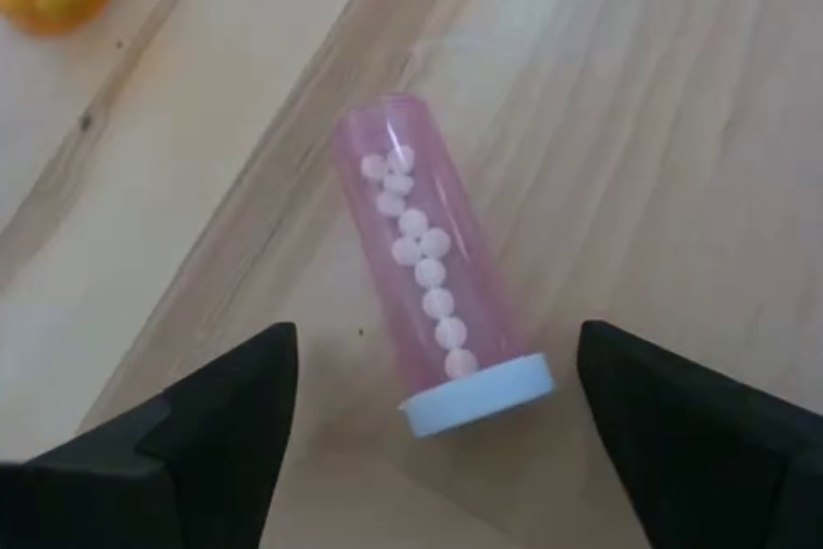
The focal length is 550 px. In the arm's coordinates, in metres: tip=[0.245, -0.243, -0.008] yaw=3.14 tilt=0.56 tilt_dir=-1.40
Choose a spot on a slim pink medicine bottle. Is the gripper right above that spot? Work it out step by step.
Slim pink medicine bottle: at (425, 266)
Where the gripper would land: (443, 349)
Gap right in the picture ≈ -0.003 m
Gap up in the picture ≈ 0.017 m
Picture right, in the arm's axes = (cos(yaw), sin(yaw)) = (cos(3.14), sin(3.14)) = (-1.000, 0.002)
Picture up, in the arm's axes = (-sin(yaw), cos(yaw)) = (-0.002, -1.000)
Move = gap right * picture right + gap up * picture up = -0.003 * (-1.000, 0.002) + 0.017 * (-0.002, -1.000) = (0.003, -0.017) m
Target = tip + move = (0.245, -0.243) + (0.003, -0.017) = (0.248, -0.260) m
Length of the move = sqrt(0.003^2 + (-0.017)^2) = 0.017 m
Lined up (within 0.02 m)? 0.017 < 0.02, so yes
